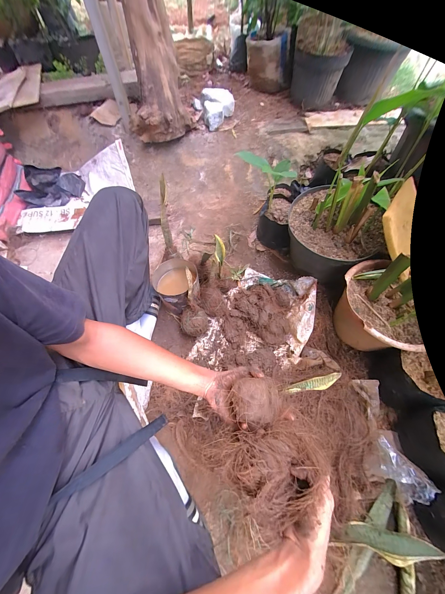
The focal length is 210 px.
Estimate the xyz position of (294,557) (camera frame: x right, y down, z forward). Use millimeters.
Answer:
(86, 310, 254)

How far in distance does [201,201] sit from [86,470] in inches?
42.56

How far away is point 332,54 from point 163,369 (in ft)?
4.744

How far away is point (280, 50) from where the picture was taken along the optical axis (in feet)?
3.319

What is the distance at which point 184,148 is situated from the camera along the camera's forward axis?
1.075 meters

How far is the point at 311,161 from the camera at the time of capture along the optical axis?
1094 millimetres

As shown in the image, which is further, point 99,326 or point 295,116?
point 295,116

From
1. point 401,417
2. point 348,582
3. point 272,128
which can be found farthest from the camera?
point 272,128

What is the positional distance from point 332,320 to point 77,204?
1312 mm

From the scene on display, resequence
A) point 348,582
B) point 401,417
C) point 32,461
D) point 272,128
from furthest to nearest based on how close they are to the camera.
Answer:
1. point 272,128
2. point 401,417
3. point 348,582
4. point 32,461

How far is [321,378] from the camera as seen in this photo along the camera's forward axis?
42.3cm

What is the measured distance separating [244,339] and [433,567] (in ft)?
2.187

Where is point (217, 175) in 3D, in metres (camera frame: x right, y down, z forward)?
(-0.026, -0.636, 1.114)

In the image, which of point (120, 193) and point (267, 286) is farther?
point (267, 286)

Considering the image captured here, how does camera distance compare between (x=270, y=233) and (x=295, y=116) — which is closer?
(x=270, y=233)

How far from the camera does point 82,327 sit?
329 millimetres

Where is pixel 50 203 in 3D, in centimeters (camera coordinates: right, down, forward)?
(-88.5, -48.2, 109.8)

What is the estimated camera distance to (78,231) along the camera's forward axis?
0.465m

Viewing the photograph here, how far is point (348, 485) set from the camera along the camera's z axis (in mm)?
529

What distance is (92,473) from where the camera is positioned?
0.333 meters

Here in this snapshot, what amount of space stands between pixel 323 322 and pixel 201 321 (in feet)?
1.413

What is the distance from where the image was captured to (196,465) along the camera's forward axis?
0.584 metres

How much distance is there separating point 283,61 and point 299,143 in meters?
0.456
